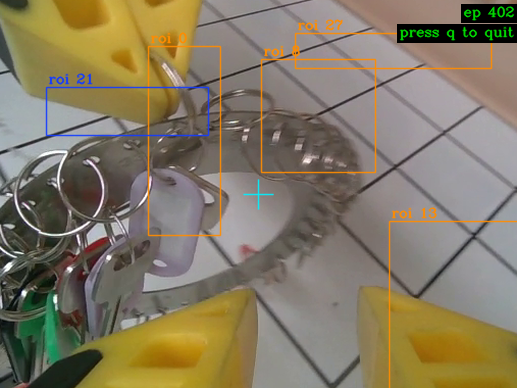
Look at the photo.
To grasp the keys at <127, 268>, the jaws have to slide left.
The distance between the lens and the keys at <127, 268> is 121 millimeters.
